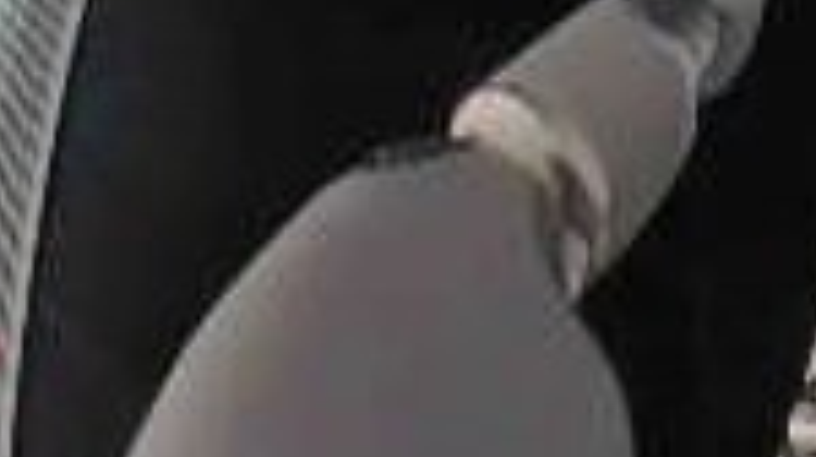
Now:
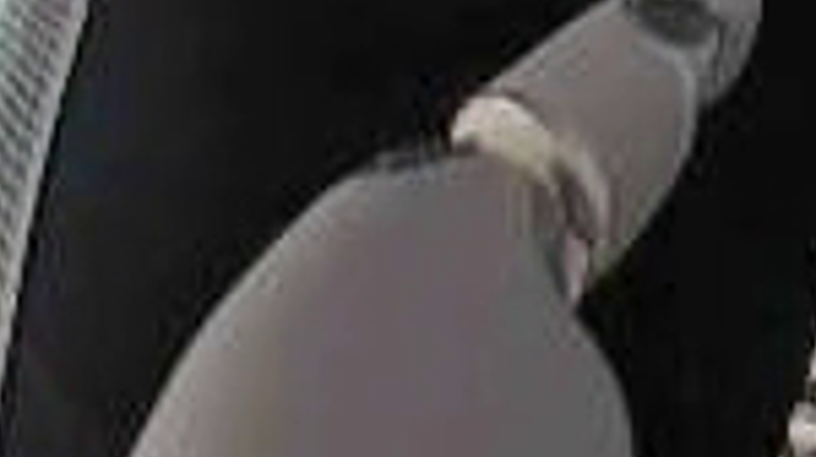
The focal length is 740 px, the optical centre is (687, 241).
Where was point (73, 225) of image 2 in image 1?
[89, 178]
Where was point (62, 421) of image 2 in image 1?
[84, 371]
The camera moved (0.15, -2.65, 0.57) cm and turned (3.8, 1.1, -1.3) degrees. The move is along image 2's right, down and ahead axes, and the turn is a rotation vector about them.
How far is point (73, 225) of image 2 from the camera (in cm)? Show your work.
Same point in image 1: (89, 178)
Lens distortion: too large to triangulate
Estimated depth ≈ 118.0 cm
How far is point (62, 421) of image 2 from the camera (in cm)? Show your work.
Same point in image 1: (84, 371)
Lens distortion: too large to triangulate
Estimated depth ≈ 105.9 cm
